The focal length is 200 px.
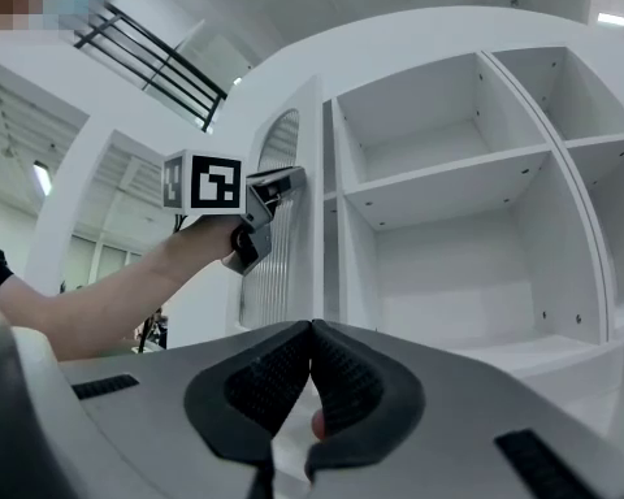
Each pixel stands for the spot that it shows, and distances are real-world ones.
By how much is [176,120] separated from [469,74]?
2059 millimetres

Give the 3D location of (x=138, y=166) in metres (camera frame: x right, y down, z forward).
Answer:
(-1.845, -0.807, 1.539)

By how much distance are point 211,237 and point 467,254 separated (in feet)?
1.800

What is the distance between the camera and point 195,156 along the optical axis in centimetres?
15.9

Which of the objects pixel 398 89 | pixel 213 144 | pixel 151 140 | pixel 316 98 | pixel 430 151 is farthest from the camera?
pixel 213 144

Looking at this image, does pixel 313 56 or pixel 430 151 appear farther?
pixel 313 56

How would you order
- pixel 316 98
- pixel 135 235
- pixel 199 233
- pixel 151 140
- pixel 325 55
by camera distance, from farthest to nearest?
pixel 135 235
pixel 151 140
pixel 325 55
pixel 316 98
pixel 199 233

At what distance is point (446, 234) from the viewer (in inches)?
18.05

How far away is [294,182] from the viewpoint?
27.7cm

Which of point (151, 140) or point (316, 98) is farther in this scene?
point (151, 140)

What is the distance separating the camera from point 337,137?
15.86 inches

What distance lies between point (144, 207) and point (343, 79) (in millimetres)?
3215

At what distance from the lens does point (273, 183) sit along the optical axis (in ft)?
0.806

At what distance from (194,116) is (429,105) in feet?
7.737

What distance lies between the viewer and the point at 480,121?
1.336 feet

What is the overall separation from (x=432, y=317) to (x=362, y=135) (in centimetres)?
58.7

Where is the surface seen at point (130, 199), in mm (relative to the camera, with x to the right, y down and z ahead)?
(-2614, -627, 2149)

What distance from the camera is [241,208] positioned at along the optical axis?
204 mm

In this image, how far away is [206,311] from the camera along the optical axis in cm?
101.6

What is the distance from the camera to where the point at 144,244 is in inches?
182.76

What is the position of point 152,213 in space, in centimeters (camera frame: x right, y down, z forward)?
(-278.2, -53.8, 282.2)

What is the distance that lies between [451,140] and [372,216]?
39.2 centimetres
